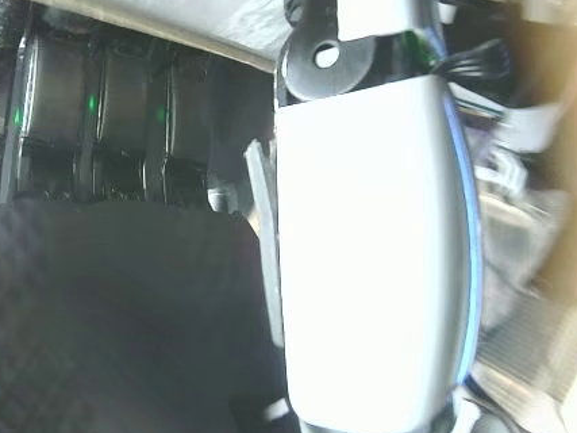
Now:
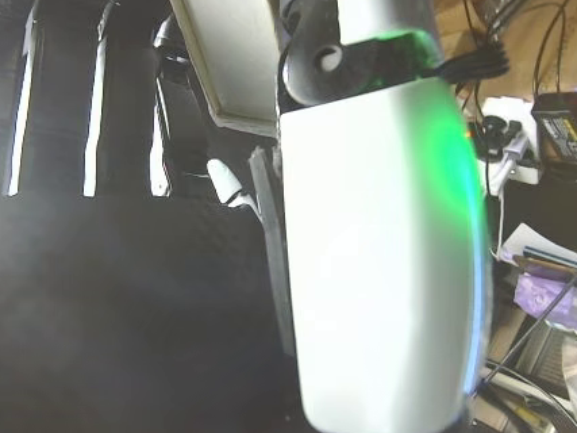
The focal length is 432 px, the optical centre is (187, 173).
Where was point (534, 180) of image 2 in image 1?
[449, 18]
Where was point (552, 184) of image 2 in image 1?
[467, 21]
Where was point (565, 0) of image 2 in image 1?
out of view
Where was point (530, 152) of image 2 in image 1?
out of view
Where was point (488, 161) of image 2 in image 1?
out of view
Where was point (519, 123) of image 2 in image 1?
out of view
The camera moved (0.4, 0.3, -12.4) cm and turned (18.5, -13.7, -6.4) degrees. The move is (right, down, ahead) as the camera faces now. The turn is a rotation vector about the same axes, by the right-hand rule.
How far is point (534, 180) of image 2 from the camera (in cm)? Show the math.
Same point in image 1: (449, 18)
Lens distortion: too large to triangulate
Depth by eye ~ 78.7 cm
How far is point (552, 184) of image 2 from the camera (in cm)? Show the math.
Same point in image 1: (467, 21)
Lens distortion: too large to triangulate
Depth by eye ~ 75.4 cm
